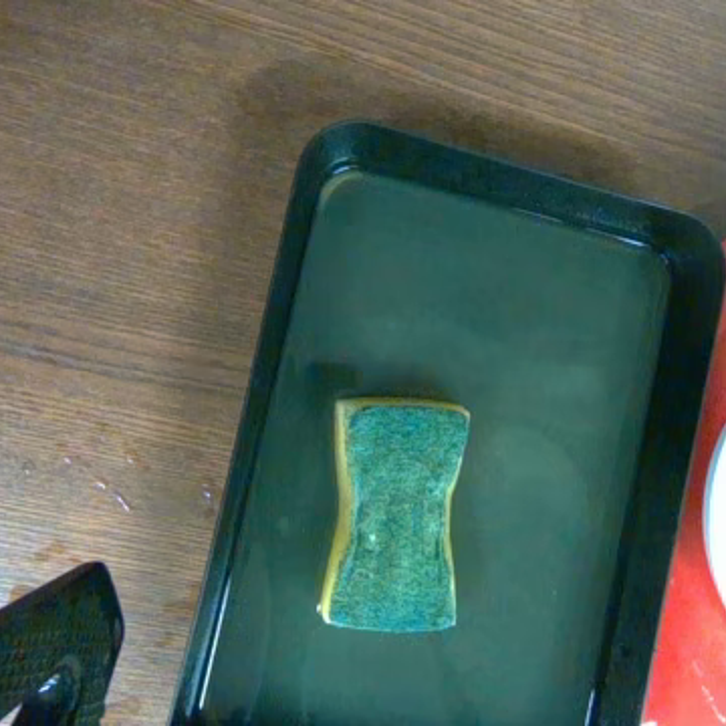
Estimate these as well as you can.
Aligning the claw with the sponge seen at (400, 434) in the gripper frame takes 1.8 cm left and 7.3 cm down.
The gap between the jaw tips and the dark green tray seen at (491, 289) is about 22.3 cm.
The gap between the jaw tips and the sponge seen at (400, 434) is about 17.6 cm.
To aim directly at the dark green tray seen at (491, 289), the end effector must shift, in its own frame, down.
